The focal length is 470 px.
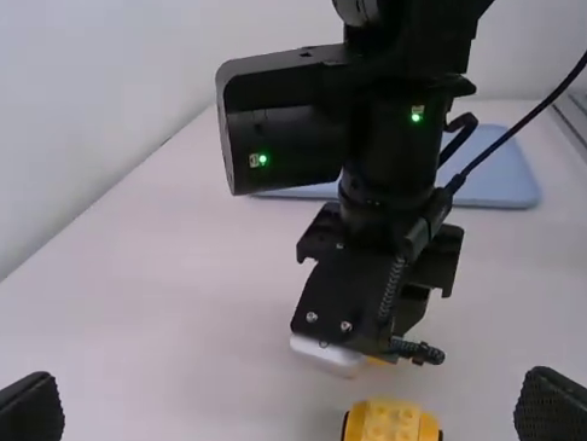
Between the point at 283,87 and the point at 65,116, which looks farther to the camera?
the point at 65,116

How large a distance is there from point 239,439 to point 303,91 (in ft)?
0.779

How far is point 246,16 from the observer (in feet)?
3.001

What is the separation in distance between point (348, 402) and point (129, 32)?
688mm

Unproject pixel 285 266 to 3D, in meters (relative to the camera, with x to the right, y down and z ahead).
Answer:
(-0.008, 0.048, 0.496)

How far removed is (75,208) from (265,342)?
40.0 centimetres

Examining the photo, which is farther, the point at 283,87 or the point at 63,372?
the point at 63,372

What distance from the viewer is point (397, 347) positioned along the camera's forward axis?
0.270 metres

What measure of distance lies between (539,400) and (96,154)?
2.344ft

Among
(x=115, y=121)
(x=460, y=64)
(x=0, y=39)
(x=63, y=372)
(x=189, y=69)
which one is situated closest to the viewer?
(x=460, y=64)

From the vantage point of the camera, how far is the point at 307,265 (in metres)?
0.496

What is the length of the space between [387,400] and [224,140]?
19.1 cm

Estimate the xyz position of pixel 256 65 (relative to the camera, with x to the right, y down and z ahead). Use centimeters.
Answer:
(-1.8, -7.7, 23.4)

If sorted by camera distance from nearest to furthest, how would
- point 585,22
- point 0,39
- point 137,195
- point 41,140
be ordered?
point 0,39 < point 41,140 < point 137,195 < point 585,22

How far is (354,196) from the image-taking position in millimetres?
279

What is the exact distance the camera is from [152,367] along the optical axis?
38.5cm

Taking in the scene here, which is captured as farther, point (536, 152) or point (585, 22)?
point (585, 22)

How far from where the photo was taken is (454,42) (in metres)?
0.220

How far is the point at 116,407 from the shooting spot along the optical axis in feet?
1.156

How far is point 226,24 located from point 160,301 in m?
0.663

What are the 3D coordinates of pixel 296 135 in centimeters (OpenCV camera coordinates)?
(0.1, -4.2, 23.6)

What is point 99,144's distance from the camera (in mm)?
706

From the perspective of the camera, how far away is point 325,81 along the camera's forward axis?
0.760 ft
